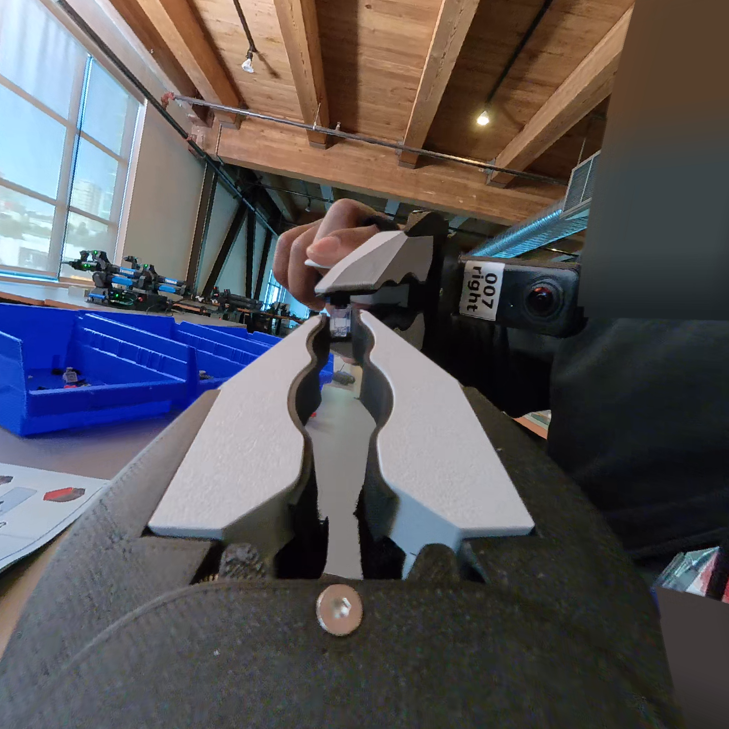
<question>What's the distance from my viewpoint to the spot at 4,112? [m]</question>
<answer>~2.56 metres</answer>
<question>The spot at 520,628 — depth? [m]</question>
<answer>~0.05 metres</answer>
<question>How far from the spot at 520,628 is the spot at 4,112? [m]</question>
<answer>~4.14 metres</answer>
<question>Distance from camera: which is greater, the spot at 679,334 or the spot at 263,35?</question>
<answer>the spot at 263,35</answer>
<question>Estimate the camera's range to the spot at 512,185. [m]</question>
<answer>~4.91 metres</answer>
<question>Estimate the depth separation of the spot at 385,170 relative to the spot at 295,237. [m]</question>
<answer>~4.65 metres</answer>
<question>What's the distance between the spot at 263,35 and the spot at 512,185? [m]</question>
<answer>~3.30 metres</answer>
